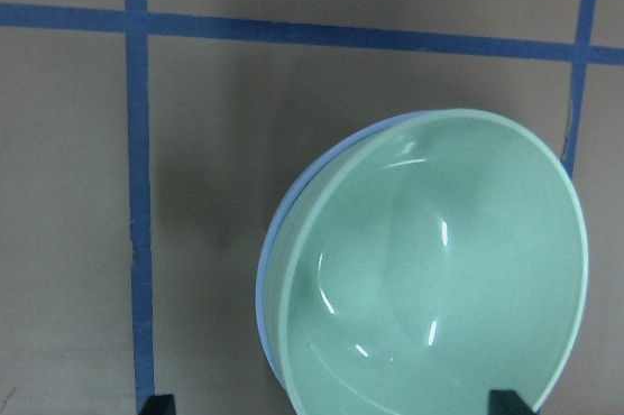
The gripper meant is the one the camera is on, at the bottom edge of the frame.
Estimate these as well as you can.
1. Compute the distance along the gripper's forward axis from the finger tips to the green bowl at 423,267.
12 cm.
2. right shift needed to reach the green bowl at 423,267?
Yes.
